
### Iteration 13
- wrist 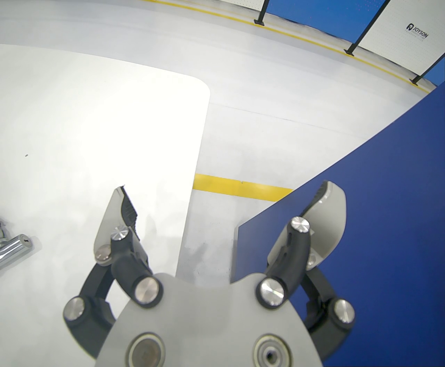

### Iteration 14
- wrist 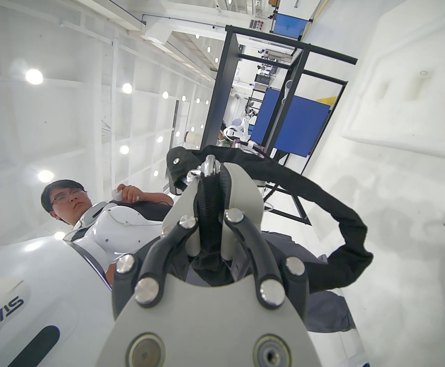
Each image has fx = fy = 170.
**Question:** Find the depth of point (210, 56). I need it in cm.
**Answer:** Roughly 576.0 centimetres.

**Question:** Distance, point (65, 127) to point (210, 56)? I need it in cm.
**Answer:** Estimated: 501.5 centimetres.

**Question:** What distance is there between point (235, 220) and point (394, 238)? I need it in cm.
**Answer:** roughly 32.3 centimetres

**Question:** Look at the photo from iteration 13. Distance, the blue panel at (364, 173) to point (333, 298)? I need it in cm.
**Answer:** Just about 22.3 centimetres.

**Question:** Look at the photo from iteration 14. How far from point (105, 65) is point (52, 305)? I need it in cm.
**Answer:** I'd say 482.5 centimetres.

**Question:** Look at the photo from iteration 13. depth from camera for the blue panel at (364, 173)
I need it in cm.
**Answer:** It's 22.0 centimetres away.

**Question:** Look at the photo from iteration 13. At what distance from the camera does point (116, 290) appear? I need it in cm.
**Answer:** It's 16.4 centimetres away.

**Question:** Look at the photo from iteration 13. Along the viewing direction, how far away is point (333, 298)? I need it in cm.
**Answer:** Close to 7.0 centimetres.

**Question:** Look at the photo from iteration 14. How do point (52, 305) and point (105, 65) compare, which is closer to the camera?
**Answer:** Point (52, 305) is closest.

